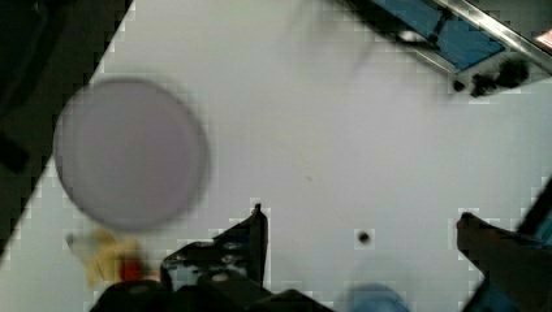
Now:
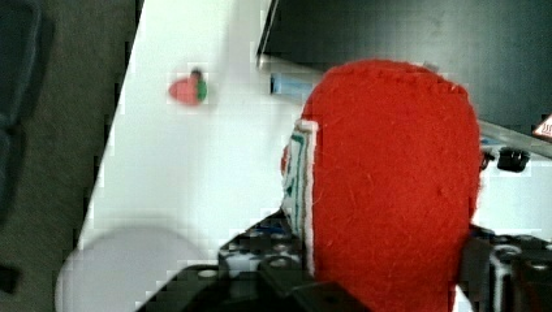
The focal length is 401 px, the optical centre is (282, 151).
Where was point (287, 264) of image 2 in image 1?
on the gripper
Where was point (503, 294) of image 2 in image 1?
on the gripper
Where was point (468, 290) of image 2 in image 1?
on the gripper
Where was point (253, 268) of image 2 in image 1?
on the gripper
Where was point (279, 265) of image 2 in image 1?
on the gripper
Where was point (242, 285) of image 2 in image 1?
on the gripper
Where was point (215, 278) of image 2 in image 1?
on the gripper
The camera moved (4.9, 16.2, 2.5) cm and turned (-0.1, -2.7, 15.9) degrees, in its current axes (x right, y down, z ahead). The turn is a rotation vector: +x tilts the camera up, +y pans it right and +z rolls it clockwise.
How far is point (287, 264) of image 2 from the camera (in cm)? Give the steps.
Same point in image 1: it moves with the camera, so can't triangulate
Depth ≈ 10.8 cm
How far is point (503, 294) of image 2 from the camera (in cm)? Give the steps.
Same point in image 1: it moves with the camera, so can't triangulate
Depth ≈ 11.7 cm
